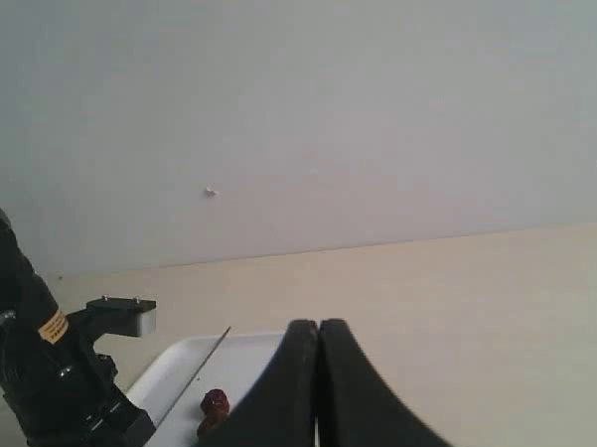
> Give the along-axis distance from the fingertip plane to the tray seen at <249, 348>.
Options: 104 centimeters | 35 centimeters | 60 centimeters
35 centimeters
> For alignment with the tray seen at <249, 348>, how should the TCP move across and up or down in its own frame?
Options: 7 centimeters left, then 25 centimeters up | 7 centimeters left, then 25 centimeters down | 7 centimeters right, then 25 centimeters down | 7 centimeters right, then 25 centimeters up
7 centimeters left, then 25 centimeters down
